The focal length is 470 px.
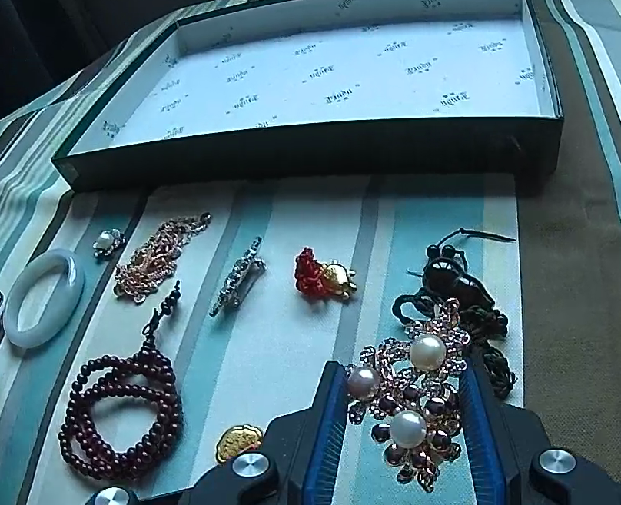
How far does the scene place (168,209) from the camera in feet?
0.913

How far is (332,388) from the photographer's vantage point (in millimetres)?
109

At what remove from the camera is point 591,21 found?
32.8 cm

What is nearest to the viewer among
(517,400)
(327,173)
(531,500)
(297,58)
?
(531,500)

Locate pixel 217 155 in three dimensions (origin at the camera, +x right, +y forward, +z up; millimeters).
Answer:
(-55, 262, 55)

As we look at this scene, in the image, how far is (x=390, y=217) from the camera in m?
0.223

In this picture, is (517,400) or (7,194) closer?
(517,400)

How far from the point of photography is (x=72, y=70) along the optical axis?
34.80 inches

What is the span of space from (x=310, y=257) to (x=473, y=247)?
0.073 meters

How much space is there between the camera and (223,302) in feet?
0.699

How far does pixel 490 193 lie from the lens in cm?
21.4

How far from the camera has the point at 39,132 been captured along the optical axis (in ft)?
1.459

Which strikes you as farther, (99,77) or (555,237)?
(99,77)

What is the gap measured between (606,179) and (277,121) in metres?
0.206

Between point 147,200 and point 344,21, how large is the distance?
234 mm

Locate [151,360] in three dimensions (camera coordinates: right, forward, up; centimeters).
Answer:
(-7.5, 20.4, -4.8)

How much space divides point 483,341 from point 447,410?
0.058m

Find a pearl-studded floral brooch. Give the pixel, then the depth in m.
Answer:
(414, 404), 0.115 m
